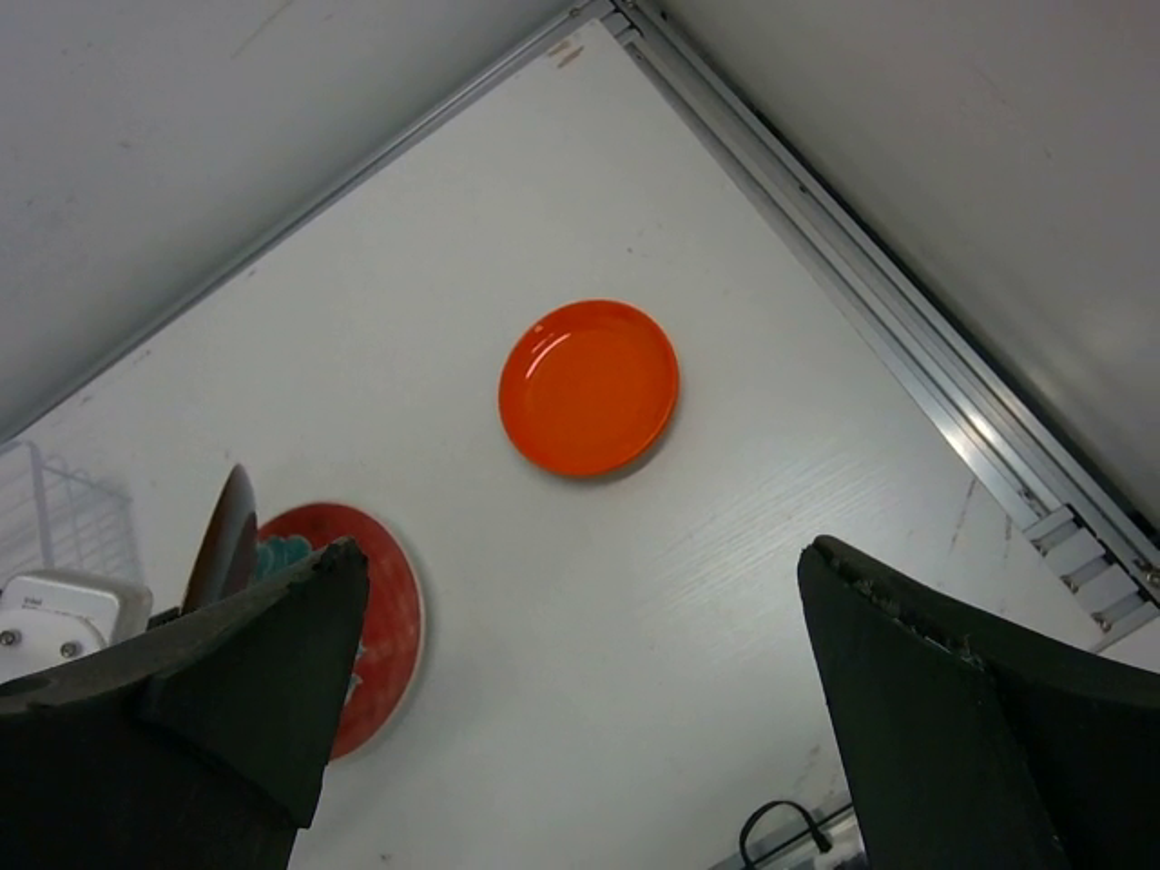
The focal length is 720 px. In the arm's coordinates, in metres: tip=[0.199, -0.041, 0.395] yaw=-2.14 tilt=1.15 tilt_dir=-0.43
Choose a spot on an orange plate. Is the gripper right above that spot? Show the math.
Orange plate: at (589, 381)
Where the gripper would land: (746, 621)
Error right in the picture ≈ -0.113 m
Error up in the picture ≈ 0.195 m
Picture right, in the arm's axes = (cos(yaw), sin(yaw)) = (cos(-2.14), sin(-2.14)) = (-0.539, -0.842)
Picture up, in the arm's axes = (-sin(yaw), cos(yaw)) = (0.842, -0.539)
Move = error right × picture right + error up × picture up = -0.113 × (-0.539, -0.842) + 0.195 × (0.842, -0.539) = (0.225, -0.010) m
Target = tip + move = (0.199, -0.041) + (0.225, -0.010) = (0.424, -0.051) m
Distance to move = √(0.225² + (-0.010)²) = 0.225 m
Lined up (within 0.02 m)? 0.225 ≥ 0.02, so no
